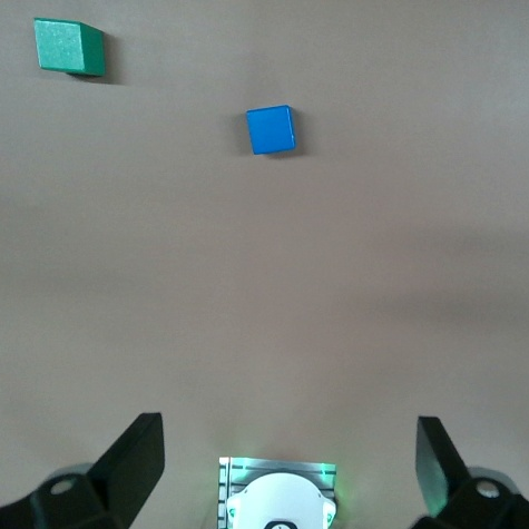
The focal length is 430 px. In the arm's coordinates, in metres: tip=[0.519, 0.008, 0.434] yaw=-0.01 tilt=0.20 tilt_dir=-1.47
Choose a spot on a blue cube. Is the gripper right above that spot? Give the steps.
Blue cube: pixel (271, 130)
Spot straight below the gripper: (304, 213)
Gap right in the picture ≈ -0.035 m
Gap up in the picture ≈ 0.106 m
Picture right, in the arm's axes = (cos(yaw), sin(yaw)) = (cos(-0.01), sin(-0.01)) = (1.000, -0.010)
Picture up, in the arm's axes = (-sin(yaw), cos(yaw)) = (0.010, 1.000)
Move = gap right × picture right + gap up × picture up = -0.035 × (1.000, -0.010) + 0.106 × (0.010, 1.000) = (-0.034, 0.106) m
Goal = tip + move = (0.519, 0.008) + (-0.034, 0.106) = (0.485, 0.114) m
Length of the move = √((-0.034)² + 0.106²) = 0.111 m
Lined up (within 0.02 m)? 0.111 ≥ 0.02, so no
